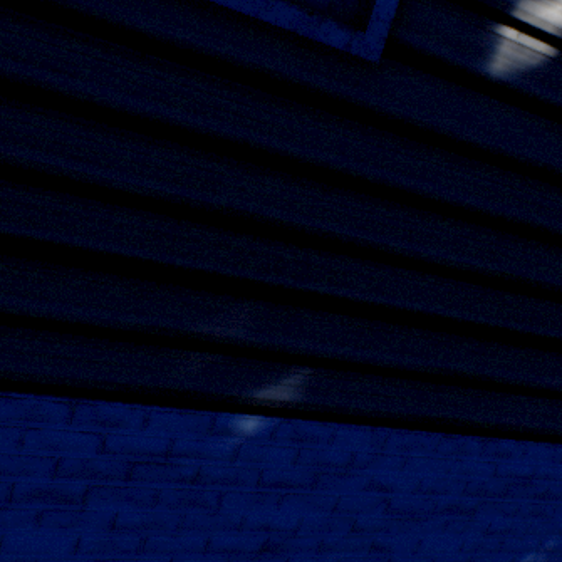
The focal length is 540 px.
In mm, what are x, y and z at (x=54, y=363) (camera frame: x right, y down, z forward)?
(-531, 181, 1322)

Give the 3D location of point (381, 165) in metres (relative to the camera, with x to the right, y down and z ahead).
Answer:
(0.26, -0.30, 1.32)

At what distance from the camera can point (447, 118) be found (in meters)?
1.31

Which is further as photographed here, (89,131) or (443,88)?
(443,88)

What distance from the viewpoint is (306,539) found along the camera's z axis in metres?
1.77

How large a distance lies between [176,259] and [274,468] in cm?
71

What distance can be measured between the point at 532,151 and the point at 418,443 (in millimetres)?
951

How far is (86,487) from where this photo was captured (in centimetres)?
149

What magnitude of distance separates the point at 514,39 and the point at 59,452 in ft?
5.06

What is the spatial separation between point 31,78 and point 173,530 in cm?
125

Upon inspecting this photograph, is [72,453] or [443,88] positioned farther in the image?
[72,453]

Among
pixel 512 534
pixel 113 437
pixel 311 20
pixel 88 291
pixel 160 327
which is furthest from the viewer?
pixel 512 534

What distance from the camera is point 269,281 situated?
1376mm

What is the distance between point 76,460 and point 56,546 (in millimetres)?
268

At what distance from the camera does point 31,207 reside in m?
1.16

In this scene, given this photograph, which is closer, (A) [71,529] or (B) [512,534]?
(A) [71,529]

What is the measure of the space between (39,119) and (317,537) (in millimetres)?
1453

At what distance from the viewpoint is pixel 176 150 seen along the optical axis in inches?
46.6

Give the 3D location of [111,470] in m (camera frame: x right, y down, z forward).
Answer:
(-0.44, 0.48, 1.49)

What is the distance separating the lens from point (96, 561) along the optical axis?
5.23 ft

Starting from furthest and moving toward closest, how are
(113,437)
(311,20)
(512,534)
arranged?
1. (512,534)
2. (113,437)
3. (311,20)

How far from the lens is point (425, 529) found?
6.24 ft

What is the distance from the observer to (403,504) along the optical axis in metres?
1.83
